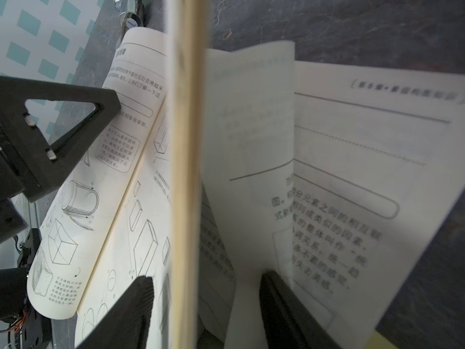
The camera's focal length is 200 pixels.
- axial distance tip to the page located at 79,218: 3.6 in
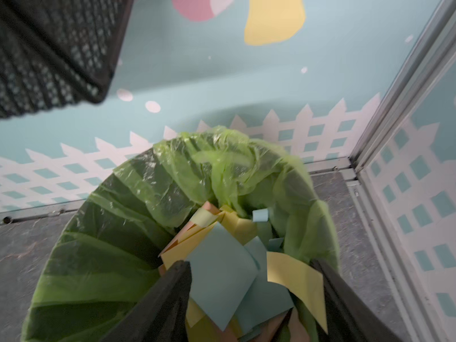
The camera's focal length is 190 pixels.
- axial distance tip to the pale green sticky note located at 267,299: 2.6 in
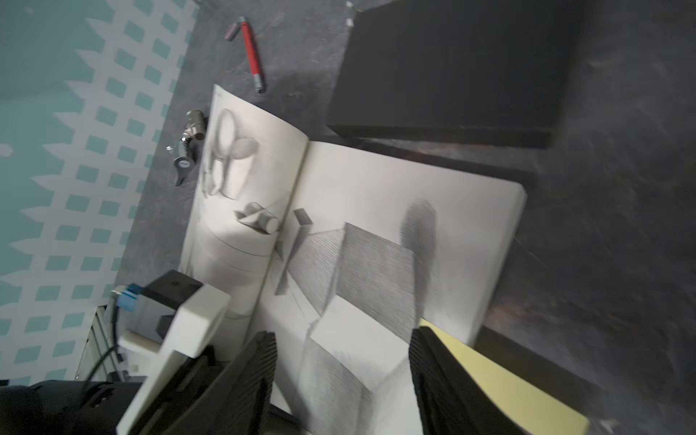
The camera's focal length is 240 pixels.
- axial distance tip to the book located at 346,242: 4.0 in
